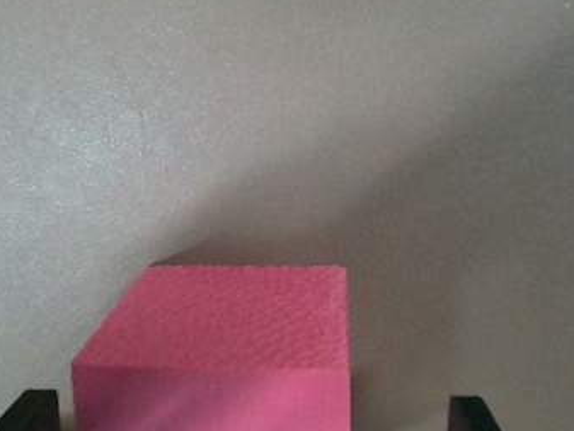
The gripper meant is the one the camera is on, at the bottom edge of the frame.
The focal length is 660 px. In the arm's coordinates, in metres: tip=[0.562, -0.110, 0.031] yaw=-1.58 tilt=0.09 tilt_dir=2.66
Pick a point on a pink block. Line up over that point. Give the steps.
Pink block: pixel (213, 397)
Spot straight below the gripper: (255, 428)
Gap right in the image ≈ -0.006 m
Gap up in the image ≈ 0.022 m
Image right, in the arm's axes = (cos(yaw), sin(yaw)) = (cos(-1.58), sin(-1.58)) = (-0.009, -1.000)
Image up, in the arm's axes = (-sin(yaw), cos(yaw)) = (1.000, -0.009)
Move = gap right × image right + gap up × image up = -0.006 × (-0.009, -1.000) + 0.022 × (1.000, -0.009) = (0.022, 0.006) m
New position = tip + move = (0.562, -0.110) + (0.022, 0.006) = (0.584, -0.104) m
Distance to move = √(0.022² + 0.006²) = 0.023 m
Lined up to begin with (within 0.02 m)? 0.023 ≥ 0.02, so no
